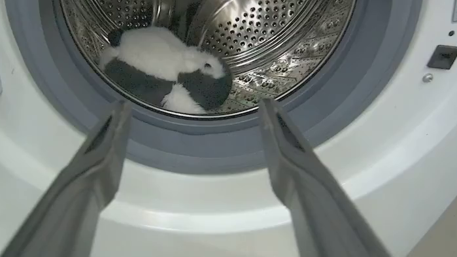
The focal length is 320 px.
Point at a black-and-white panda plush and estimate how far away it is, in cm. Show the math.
Pixel: (174, 75)
Edges: (108, 39), (223, 102)
Span in pixels = √((223 - 108)² + (102 - 39)²) = 131 px
True span ≈ 19.7 cm
Distance = focal length × true span / span in pixels = 320 × 19.7 / 131 = 48.1 cm
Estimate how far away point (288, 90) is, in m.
0.386
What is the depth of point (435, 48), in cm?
27.4
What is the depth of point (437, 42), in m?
0.271
